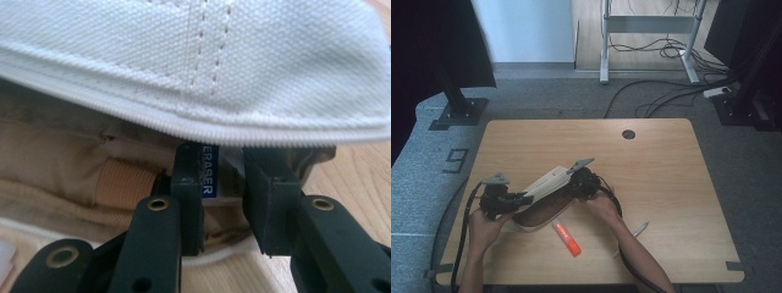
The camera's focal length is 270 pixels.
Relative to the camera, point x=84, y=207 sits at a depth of 12 cm.
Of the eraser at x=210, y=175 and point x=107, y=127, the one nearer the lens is the eraser at x=210, y=175.
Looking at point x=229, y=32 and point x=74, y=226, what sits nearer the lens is point x=229, y=32.
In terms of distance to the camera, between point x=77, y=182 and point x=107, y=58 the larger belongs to point x=77, y=182.
